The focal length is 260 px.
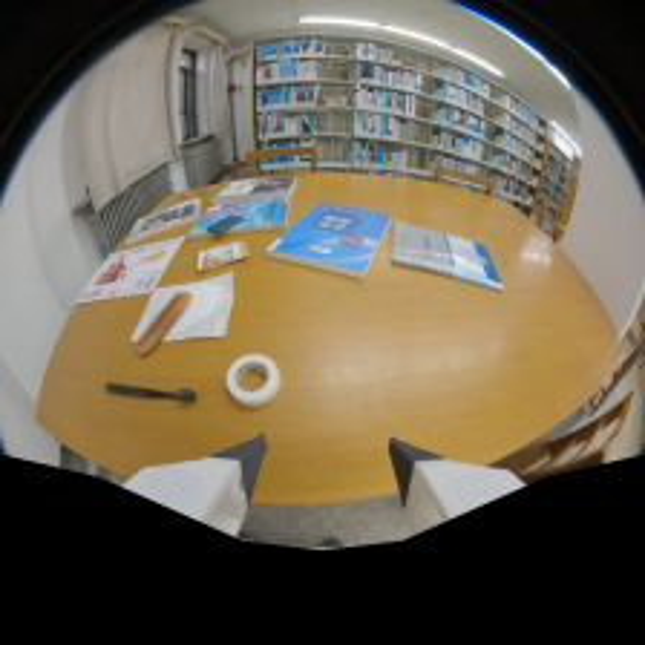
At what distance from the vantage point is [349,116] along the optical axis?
185.3cm

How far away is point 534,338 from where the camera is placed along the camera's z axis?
34.9 cm

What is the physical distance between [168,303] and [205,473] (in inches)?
15.62

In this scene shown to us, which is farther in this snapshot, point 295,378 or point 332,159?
point 332,159

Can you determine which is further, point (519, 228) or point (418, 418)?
point (519, 228)

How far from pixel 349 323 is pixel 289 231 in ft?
0.940

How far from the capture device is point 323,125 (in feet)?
6.325

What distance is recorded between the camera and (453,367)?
12.49 inches

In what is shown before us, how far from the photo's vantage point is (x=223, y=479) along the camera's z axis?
78 mm

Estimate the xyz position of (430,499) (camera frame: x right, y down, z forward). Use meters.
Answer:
(0.040, 0.065, 0.069)

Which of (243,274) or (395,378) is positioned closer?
(395,378)

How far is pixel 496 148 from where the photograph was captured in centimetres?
180.9

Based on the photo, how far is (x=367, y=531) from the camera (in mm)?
697

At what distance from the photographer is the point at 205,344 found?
33.9 centimetres

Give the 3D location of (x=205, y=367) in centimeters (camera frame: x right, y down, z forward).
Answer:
(-15.9, 5.8, 31.4)

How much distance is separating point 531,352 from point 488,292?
15.8 cm

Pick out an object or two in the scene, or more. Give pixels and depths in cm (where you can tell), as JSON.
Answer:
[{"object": "white tape roll", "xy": [251, 378], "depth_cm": 30.5}, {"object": "wooden chair", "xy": [583, 433]}, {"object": "open magazine", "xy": [447, 254], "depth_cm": 50.2}, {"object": "blue booklet", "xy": [335, 237], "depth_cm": 51.6}, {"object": "toothbrush", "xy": [151, 390], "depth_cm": 27.6}, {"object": "round wooden table", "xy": [418, 346], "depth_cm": 34.1}]

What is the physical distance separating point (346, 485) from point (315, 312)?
24.9cm
